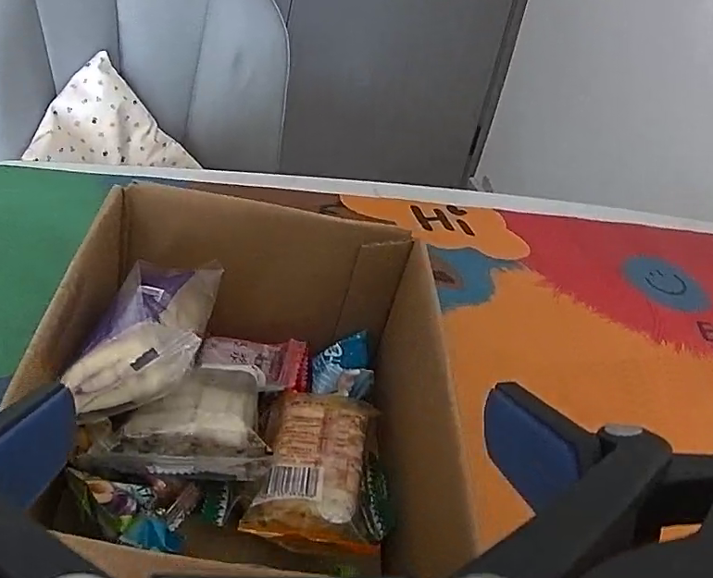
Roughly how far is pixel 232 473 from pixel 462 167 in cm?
212.6

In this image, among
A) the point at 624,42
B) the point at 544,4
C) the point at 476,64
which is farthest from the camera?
the point at 476,64

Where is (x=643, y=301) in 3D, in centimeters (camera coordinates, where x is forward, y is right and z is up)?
(56.1, 24.8, -1.4)

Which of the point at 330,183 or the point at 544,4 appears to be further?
the point at 544,4

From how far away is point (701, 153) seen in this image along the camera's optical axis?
4.160ft

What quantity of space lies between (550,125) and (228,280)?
5.471ft

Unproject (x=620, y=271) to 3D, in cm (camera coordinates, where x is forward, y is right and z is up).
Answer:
(59.4, 24.0, 1.2)

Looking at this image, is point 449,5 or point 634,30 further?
point 449,5

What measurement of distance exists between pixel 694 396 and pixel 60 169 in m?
0.524

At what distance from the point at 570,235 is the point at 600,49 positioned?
3.907 ft

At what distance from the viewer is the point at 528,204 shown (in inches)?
26.25

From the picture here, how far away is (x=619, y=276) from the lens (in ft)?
1.936

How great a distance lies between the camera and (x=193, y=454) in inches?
10.19

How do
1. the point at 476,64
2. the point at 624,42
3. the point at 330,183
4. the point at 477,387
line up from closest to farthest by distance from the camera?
the point at 477,387
the point at 330,183
the point at 624,42
the point at 476,64

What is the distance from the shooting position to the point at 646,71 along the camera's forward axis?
1.434 m

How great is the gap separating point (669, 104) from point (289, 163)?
47.07 inches

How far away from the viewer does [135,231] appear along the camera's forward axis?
33.3 cm

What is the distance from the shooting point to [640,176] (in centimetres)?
146.3

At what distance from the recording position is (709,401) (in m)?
0.462

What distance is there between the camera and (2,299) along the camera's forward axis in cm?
37.8

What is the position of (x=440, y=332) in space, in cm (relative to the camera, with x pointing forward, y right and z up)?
(28.6, 3.5, -1.8)

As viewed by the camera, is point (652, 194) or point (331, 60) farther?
point (331, 60)

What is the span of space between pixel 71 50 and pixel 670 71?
3.974ft
